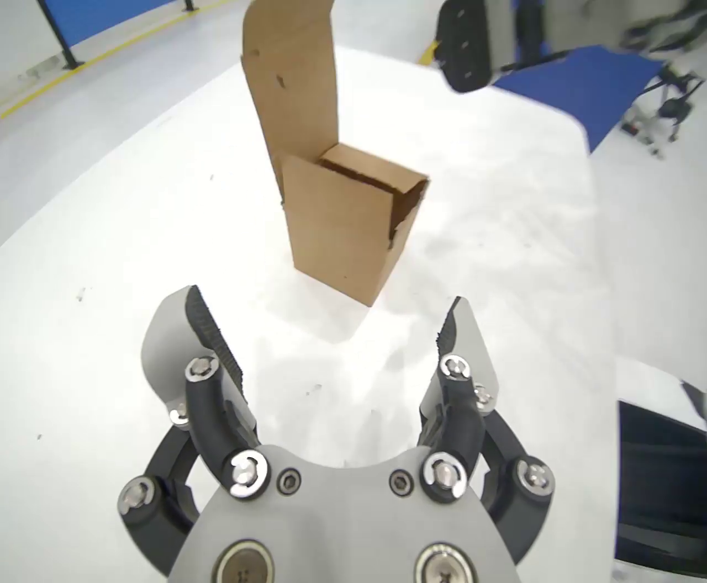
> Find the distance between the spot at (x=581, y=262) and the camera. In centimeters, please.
27.5
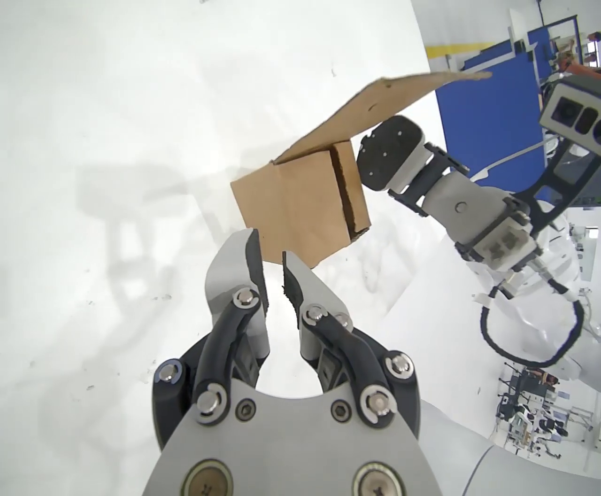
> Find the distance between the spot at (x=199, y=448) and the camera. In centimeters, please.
5.1
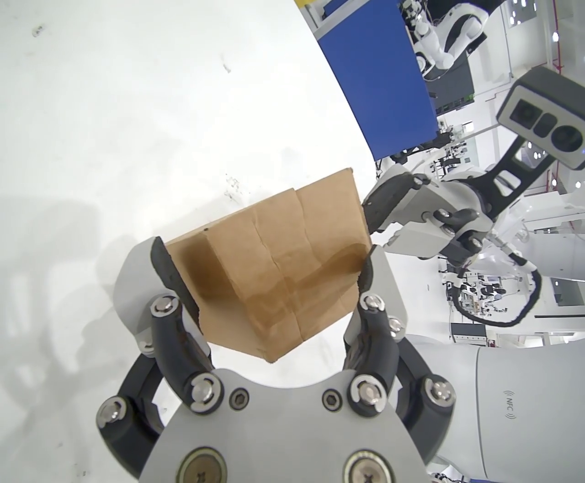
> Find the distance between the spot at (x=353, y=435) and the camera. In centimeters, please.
5.1
